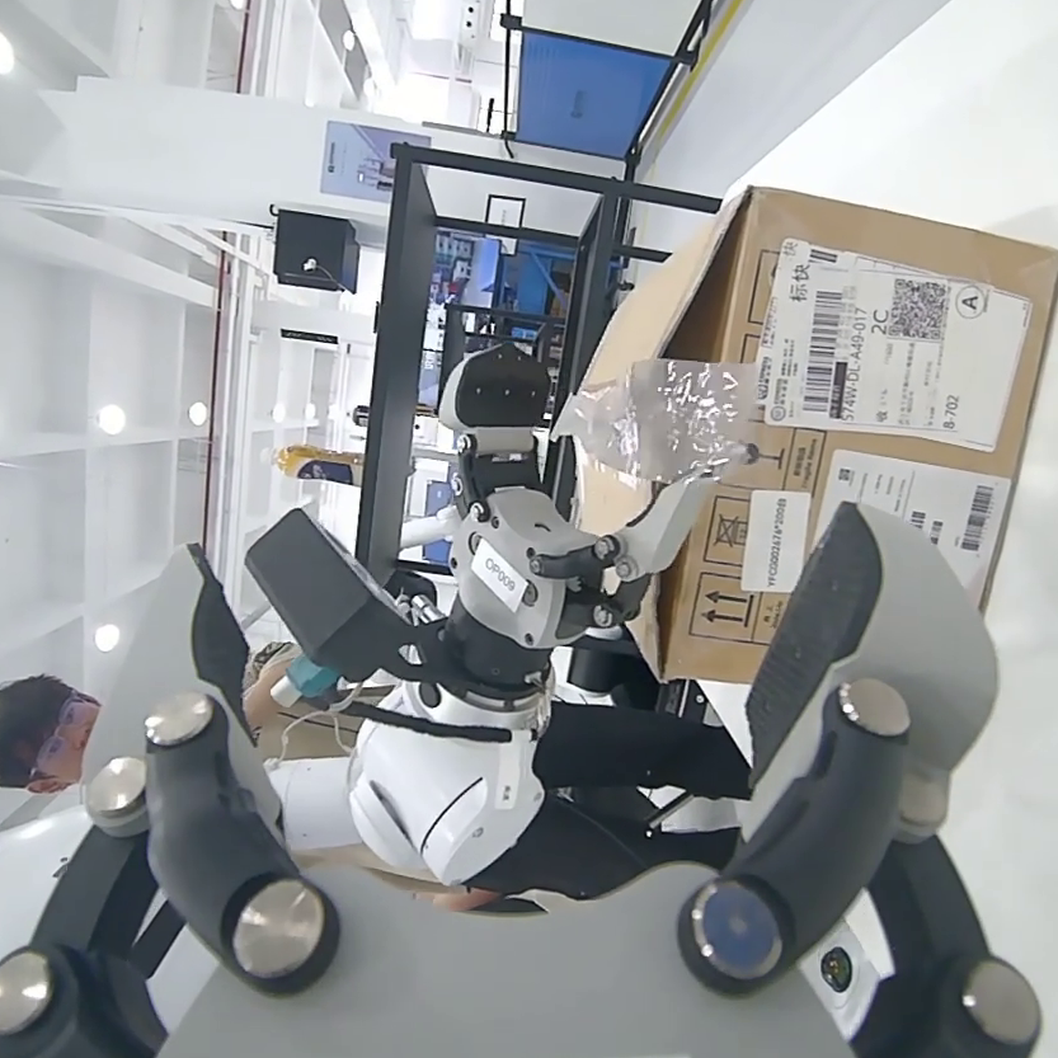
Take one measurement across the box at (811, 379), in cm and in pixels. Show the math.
Physical size ≈ 23.7 cm
Edge pixels: (744, 681), (850, 205)
Size in the image = √((850 - 744)² + (681 - 205)²) = 488 px
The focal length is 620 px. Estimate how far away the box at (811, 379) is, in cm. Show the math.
Depth = focal length · physical size / size in the image = 620 · 23.7 / 488 = 30.1 cm
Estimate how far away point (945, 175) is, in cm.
36.6
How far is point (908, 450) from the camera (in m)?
0.298
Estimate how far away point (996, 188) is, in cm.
32.3
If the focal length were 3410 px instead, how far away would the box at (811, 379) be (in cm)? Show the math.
Depth = focal length · physical size / size in the image = 3410 · 23.7 / 488 = 165.6 cm
